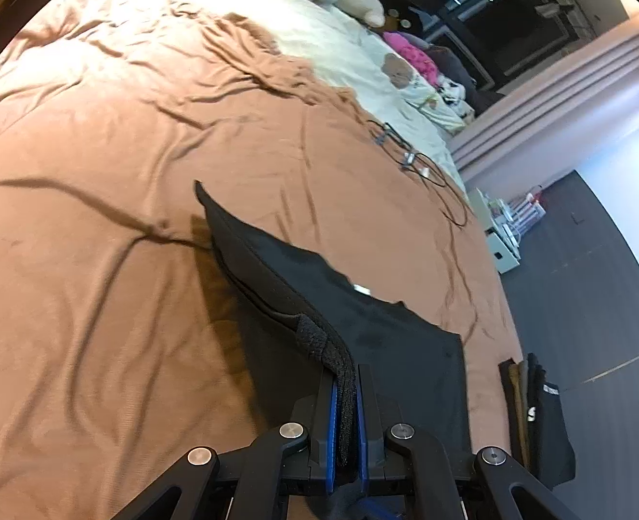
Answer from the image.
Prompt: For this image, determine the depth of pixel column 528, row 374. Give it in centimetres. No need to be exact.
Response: About 52 cm.

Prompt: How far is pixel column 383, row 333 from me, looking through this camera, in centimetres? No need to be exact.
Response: About 38 cm.

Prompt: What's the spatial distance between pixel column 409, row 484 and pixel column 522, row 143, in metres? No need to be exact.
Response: About 1.89 m.

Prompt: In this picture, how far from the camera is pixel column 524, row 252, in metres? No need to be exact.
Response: About 1.59 m.

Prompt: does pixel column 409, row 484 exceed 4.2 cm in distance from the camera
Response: Yes.

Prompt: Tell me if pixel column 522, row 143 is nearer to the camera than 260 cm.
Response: Yes.

